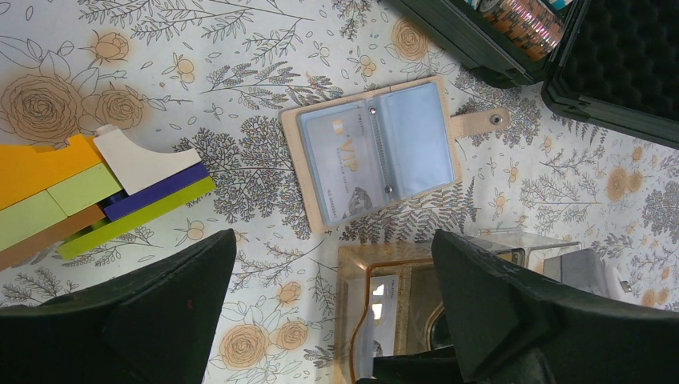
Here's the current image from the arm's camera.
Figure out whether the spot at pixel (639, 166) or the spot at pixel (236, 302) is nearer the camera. The spot at pixel (236, 302)
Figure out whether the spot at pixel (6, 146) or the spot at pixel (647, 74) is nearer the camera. The spot at pixel (6, 146)
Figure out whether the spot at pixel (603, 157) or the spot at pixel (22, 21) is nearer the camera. The spot at pixel (22, 21)
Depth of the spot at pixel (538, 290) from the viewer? 81 mm
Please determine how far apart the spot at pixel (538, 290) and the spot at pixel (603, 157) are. 469 mm
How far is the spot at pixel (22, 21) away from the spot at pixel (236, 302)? 230 mm
